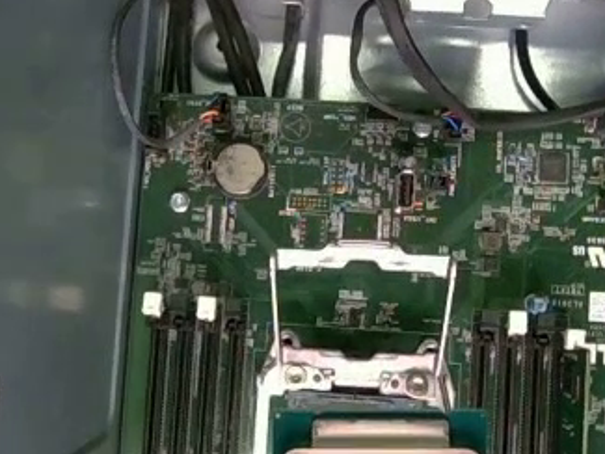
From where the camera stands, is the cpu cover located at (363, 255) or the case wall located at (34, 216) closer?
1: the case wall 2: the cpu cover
1

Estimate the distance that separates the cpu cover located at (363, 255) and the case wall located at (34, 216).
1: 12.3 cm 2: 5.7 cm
1

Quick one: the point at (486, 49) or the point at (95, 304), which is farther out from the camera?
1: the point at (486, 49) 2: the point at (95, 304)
1

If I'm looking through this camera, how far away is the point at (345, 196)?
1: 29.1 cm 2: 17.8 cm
1

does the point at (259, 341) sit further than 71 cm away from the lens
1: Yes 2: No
2

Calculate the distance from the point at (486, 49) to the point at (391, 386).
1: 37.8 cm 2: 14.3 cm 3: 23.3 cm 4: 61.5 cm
2

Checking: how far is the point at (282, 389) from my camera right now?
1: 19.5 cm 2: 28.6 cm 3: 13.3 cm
2

